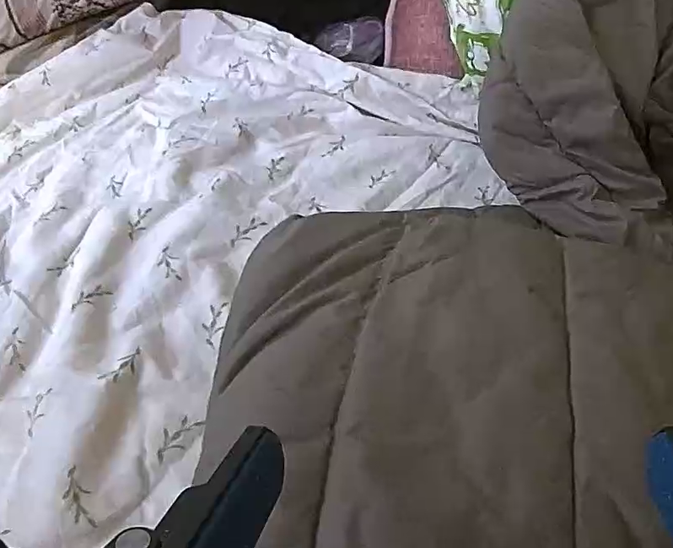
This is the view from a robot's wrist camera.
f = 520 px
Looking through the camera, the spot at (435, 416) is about 15 cm away.
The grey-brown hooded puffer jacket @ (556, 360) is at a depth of 16 cm.
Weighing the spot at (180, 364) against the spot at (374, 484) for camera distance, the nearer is the spot at (374, 484).
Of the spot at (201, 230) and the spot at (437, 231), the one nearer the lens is the spot at (437, 231).
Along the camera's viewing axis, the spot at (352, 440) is 15 cm out.
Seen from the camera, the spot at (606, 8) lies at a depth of 26 cm.
